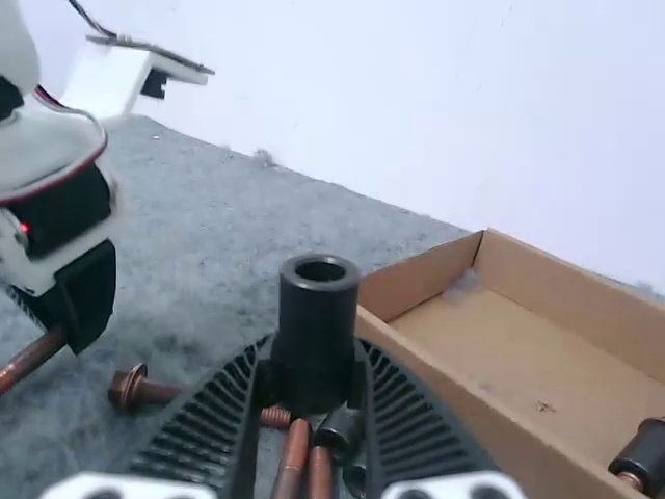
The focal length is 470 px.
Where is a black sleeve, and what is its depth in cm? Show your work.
Location: (315, 313)
Opposite edges: (307, 414), (320, 254)
Apparent span = sqrt((320 - 307)^2 + (414 - 254)^2) = 161 px
Real span ≈ 3.9 cm
Depth = focal length * real span / apparent span = 470 * 3.9 / 161 = 11.4 cm
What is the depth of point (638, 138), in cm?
37.7
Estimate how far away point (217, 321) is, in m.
0.268
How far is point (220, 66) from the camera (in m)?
0.582
